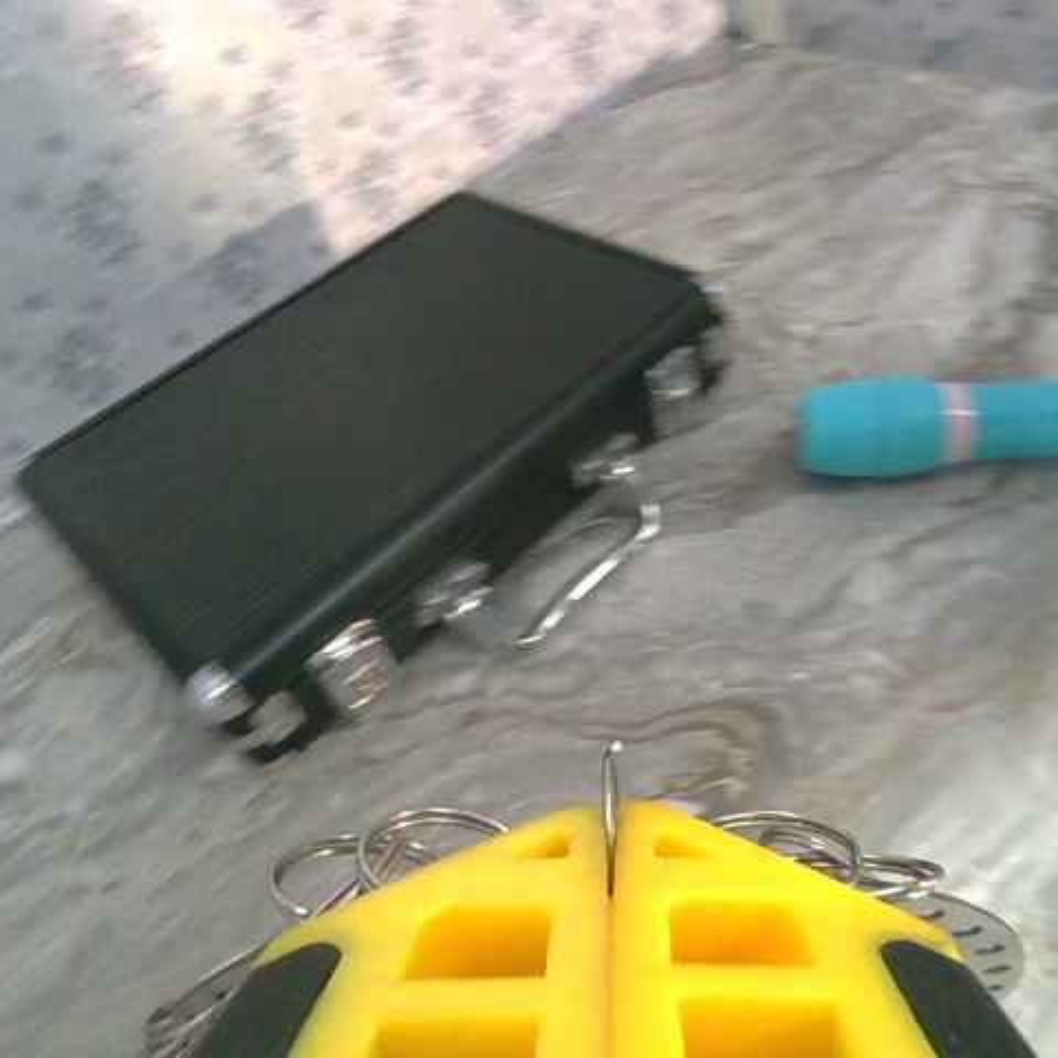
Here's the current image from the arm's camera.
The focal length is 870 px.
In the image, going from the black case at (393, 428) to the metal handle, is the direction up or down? down
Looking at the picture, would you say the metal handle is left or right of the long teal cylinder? left
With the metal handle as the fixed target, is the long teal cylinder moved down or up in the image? down
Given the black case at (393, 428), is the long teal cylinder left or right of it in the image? right
